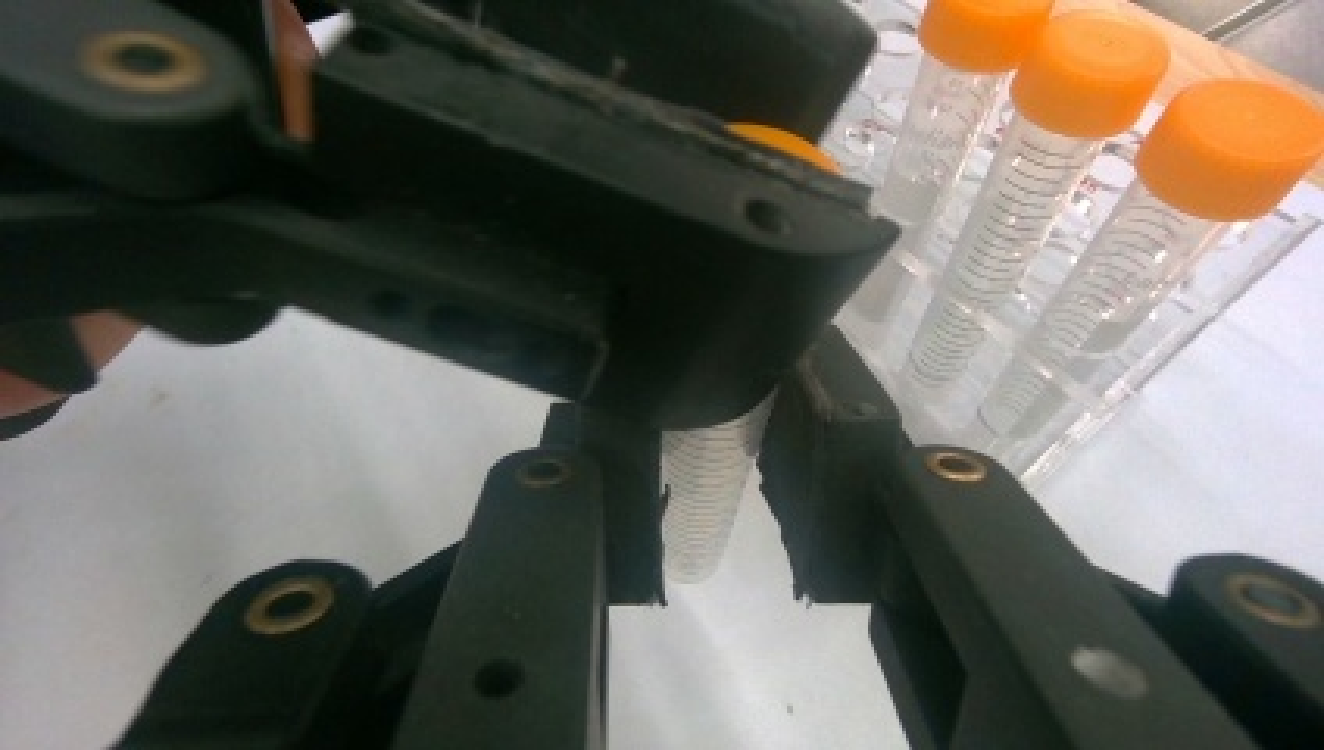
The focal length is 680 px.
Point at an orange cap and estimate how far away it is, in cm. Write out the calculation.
Pixel: (1091, 70)
Edge pixels: (1040, 42), (1140, 106)
Span in the image = sqrt((1140 - 1040)^2 + (106 - 42)^2) = 119 px
Physical span ≈ 1.9 cm
Distance = focal length * physical span / span in the image = 680 * 1.9 / 119 = 10.9 cm
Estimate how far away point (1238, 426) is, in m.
0.206
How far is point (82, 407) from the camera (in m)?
0.216
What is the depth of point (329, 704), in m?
0.058
